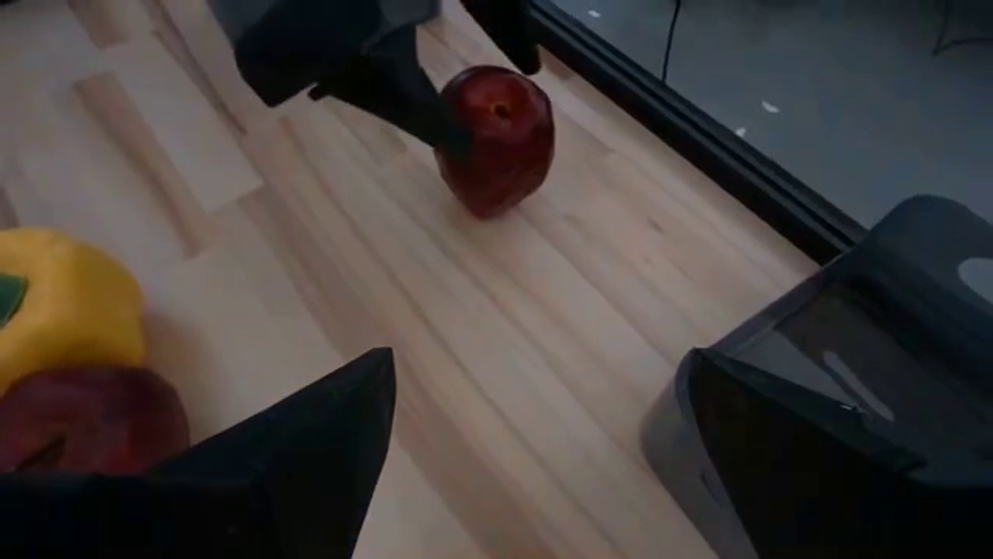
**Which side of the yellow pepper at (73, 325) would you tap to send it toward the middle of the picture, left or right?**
left

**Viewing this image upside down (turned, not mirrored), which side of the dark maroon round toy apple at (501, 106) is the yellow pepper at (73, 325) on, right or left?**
right

